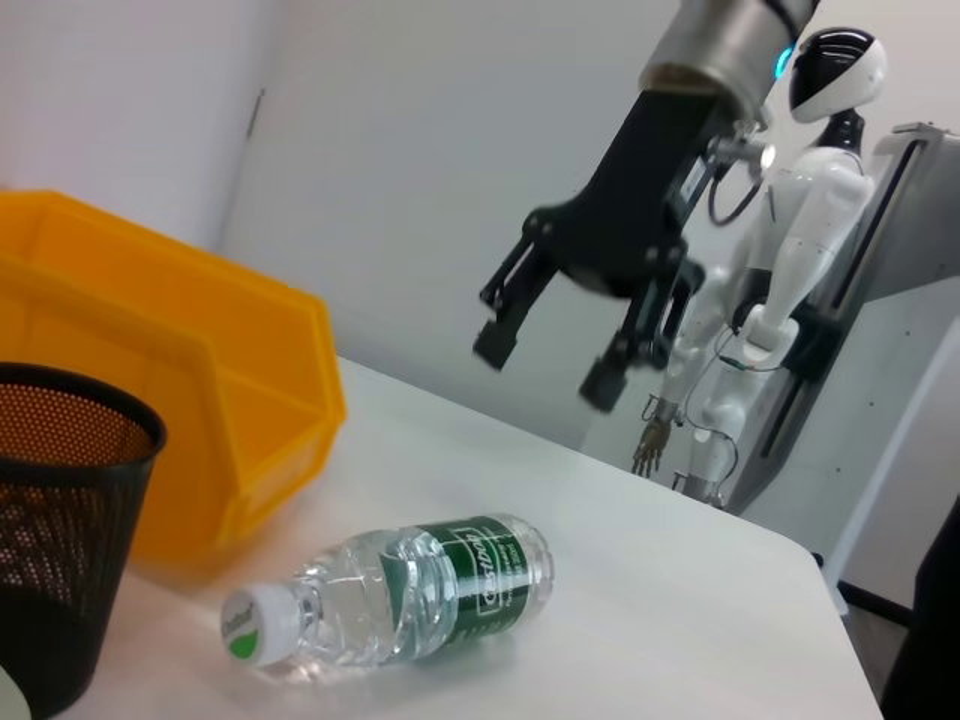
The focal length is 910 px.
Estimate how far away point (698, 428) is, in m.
1.933
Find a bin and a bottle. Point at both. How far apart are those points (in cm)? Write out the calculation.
Bin: at (182, 362), depth ≈ 39.8 cm
Bottle: at (392, 602), depth ≈ 39.5 cm
Gap across the image ≈ 13.8 cm
Depth gap = 39.8 - 39.5 = 0.3 cm
Straight-line distance = √(gap across the image² + depth gap²) = √(13.8² + 0.3²) = 13.8 cm
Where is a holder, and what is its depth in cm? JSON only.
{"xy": [60, 542], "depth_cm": 30.4}
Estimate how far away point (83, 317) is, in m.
0.404
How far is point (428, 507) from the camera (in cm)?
60.7
